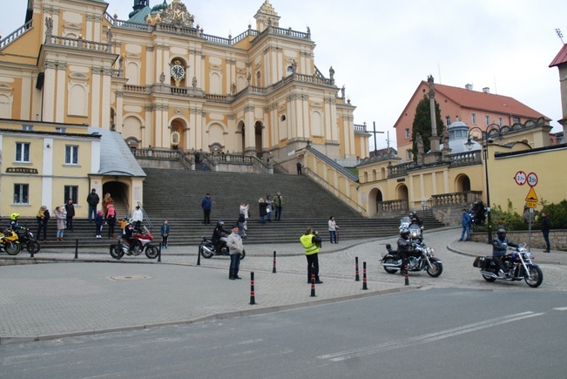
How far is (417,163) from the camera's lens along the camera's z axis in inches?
1445

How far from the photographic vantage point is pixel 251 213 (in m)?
32.0

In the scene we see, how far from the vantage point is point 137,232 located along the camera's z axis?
65.7 feet

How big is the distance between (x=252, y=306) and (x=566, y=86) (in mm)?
34037

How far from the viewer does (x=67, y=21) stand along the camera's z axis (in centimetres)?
4656

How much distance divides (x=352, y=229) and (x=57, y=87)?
2576 cm

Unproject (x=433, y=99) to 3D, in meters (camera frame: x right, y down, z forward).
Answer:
(12.31, -7.37, 42.97)

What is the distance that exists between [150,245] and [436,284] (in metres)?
10.8

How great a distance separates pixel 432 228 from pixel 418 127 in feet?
74.3

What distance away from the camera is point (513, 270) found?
1378 cm

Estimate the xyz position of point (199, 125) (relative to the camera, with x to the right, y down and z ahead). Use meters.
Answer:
(-9.24, -6.95, 56.86)

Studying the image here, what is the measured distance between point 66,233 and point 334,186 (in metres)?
22.6

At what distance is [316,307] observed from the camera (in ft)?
36.3

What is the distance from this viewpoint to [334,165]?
137 ft

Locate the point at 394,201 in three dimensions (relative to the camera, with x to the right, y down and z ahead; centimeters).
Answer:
(784, 86, 3712)

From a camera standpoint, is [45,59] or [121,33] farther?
[121,33]

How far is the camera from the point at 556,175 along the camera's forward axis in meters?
25.2

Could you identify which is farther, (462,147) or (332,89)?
(332,89)

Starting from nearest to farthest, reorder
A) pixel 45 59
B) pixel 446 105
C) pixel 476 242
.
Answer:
pixel 476 242
pixel 45 59
pixel 446 105

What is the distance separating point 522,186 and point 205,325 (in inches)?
857

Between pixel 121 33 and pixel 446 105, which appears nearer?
pixel 121 33

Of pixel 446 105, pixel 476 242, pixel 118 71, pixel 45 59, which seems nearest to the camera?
pixel 476 242

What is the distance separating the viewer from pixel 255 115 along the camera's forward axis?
191 ft
